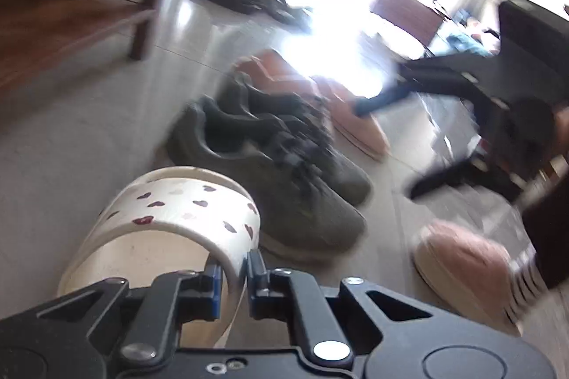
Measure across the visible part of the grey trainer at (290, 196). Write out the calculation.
Actual size ~ 23.4 cm
Edges: (191, 103), (348, 250)
Size in pixels = sqrt((348 - 191)**2 + (250 - 103)**2) = 215 px
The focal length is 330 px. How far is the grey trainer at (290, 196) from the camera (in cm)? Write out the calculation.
Distance from the camera = focal length * actual size / size in pixels = 330 * 23.4 / 215 = 35.9 cm
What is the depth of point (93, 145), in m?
0.368
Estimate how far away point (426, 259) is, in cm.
40.0
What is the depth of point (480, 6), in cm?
281.3
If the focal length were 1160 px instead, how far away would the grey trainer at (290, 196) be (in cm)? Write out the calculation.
Distance from the camera = focal length * actual size / size in pixels = 1160 * 23.4 / 215 = 126.3 cm
